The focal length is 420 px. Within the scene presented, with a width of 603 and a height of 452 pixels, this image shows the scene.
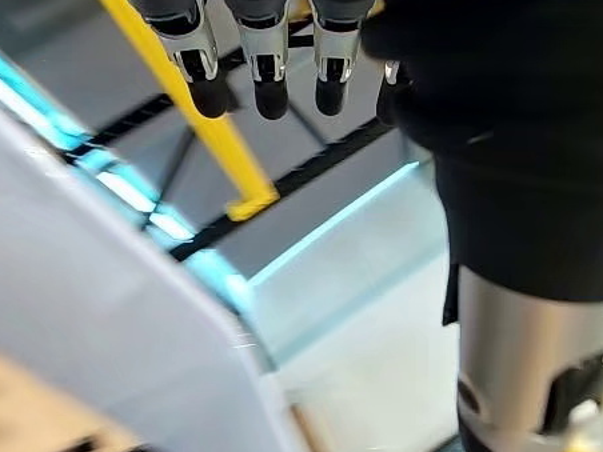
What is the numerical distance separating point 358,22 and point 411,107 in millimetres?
97

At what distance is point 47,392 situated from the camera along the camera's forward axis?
21.7 cm

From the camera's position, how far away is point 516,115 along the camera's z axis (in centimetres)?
5.3

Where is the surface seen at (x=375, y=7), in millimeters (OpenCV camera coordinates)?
(23, -68, 129)

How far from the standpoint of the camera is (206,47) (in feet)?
0.498

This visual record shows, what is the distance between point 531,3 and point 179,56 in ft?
0.434

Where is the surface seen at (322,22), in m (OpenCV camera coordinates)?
(0.008, -0.075, 0.151)

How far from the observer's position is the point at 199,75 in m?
0.165

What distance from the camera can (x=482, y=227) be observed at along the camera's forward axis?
0.215ft

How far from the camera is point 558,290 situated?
0.210 feet

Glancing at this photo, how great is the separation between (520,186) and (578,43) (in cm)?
1.9

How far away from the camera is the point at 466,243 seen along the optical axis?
7.0cm

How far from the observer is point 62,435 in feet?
0.640

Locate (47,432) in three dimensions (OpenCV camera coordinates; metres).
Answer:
(-0.116, 0.094, 0.190)

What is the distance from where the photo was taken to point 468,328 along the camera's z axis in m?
0.079

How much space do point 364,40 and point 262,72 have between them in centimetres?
13.2

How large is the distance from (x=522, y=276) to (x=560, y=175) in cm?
1.8

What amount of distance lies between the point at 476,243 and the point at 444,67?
0.094 ft
